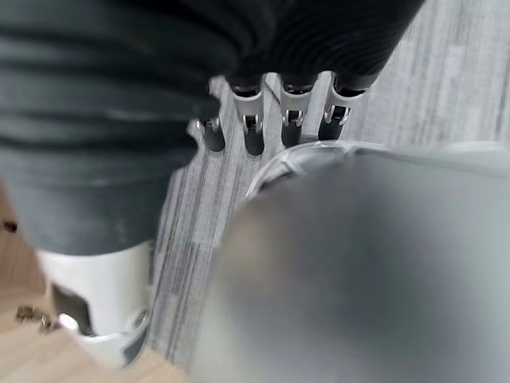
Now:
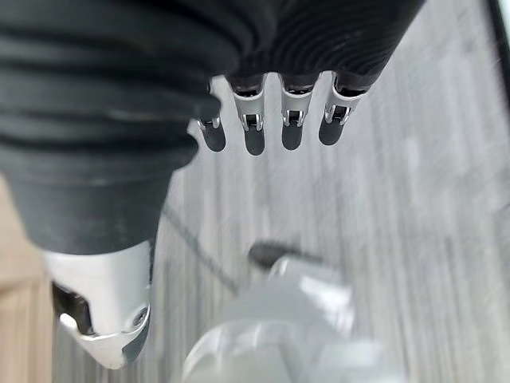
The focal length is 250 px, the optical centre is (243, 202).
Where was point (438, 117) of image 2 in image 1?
out of view
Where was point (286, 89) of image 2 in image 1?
on the gripper
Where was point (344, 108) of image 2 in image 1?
on the gripper
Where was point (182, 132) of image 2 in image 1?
on the gripper
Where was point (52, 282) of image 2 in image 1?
on the gripper
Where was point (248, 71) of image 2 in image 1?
on the gripper
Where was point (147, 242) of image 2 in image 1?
on the gripper
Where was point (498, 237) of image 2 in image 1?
out of view
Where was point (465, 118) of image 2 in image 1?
out of view
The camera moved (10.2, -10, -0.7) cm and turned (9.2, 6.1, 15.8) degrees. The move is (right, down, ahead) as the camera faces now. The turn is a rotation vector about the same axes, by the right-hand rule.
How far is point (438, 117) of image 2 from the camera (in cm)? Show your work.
In image 1: out of view, so can't triangulate
Depth by eye ≈ 58.3 cm
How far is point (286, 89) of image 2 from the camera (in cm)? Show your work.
In image 1: it moves with the camera, so can't triangulate
Depth by eye ≈ 13.5 cm
